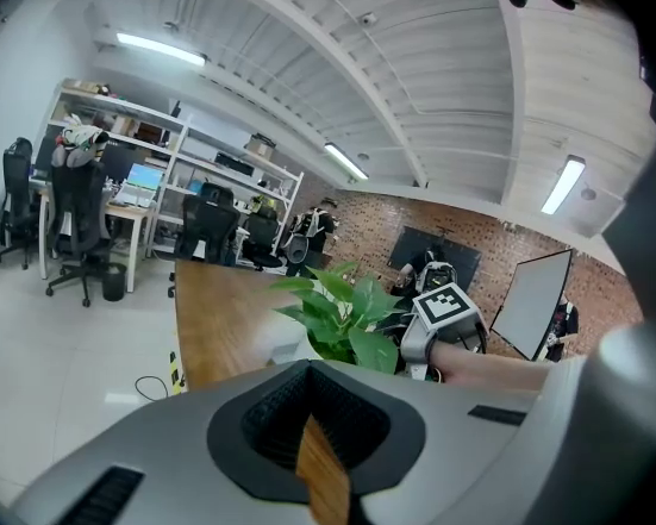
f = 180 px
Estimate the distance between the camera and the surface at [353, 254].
441 cm
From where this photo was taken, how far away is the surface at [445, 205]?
319 cm
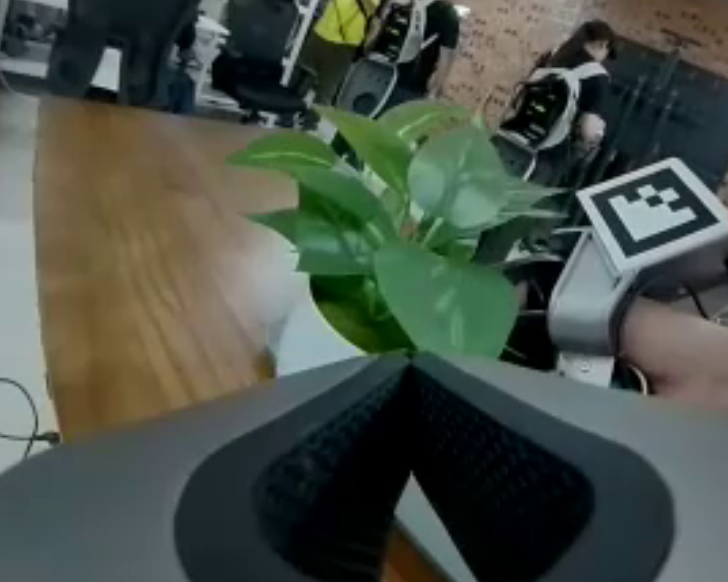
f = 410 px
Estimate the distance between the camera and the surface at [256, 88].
227 cm
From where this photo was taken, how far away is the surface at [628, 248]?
17 cm
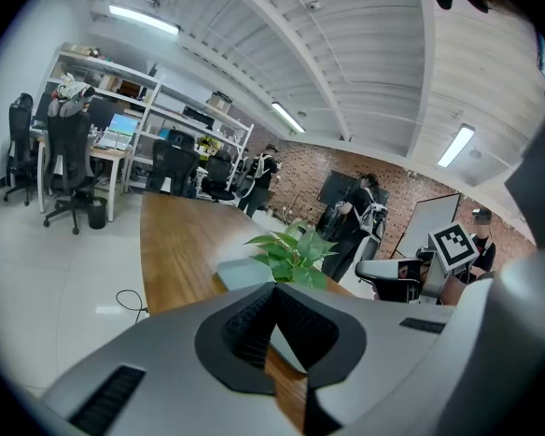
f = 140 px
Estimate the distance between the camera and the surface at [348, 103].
204 cm
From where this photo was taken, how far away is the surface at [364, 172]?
298 cm
